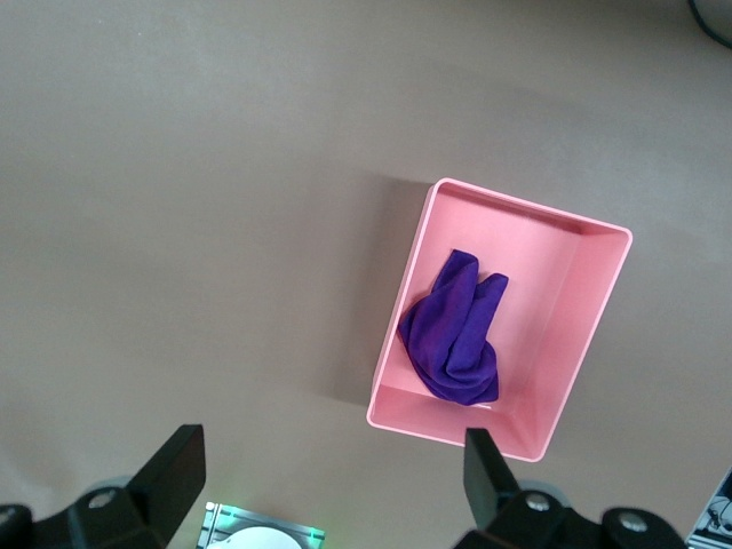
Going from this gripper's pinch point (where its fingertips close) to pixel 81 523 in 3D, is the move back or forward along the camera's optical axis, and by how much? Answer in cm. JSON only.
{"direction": "back", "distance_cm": 6.6}

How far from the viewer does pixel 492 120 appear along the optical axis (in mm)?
572

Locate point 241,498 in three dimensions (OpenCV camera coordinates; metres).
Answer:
(-0.205, 0.359, 0.711)

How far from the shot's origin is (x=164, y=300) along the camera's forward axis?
628mm

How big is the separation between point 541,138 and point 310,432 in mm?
538

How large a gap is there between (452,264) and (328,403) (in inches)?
10.98

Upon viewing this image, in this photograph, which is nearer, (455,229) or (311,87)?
(311,87)

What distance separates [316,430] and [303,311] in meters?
0.194

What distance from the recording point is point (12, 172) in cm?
58.4

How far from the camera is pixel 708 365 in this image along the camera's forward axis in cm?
65.7

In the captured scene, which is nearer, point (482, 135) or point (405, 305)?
point (482, 135)

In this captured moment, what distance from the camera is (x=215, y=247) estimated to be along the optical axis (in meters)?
0.609

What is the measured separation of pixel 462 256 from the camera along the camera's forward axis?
0.604 m

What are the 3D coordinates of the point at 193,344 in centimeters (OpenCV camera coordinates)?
(-25.6, 10.0, 64.5)

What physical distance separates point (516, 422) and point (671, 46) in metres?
0.541

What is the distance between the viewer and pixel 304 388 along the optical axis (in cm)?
66.4

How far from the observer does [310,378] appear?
660 millimetres

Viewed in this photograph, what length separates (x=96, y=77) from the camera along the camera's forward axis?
21.91 inches

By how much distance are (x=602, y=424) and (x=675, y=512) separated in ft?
0.708

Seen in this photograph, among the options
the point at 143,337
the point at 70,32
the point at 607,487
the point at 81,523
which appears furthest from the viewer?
the point at 607,487

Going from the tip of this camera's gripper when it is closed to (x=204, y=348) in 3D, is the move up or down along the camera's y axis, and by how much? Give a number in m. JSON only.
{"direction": "down", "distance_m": 0.046}

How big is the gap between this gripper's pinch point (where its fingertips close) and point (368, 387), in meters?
0.512

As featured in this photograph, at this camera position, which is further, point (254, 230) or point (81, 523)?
point (254, 230)

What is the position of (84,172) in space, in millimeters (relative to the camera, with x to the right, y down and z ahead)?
(-379, -139, 584)

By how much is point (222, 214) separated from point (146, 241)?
0.114 meters

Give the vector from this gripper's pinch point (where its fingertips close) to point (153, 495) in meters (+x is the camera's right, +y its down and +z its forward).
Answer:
(-0.045, -0.003, -0.050)

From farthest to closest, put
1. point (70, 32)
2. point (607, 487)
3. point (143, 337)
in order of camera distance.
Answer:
point (607, 487) → point (143, 337) → point (70, 32)
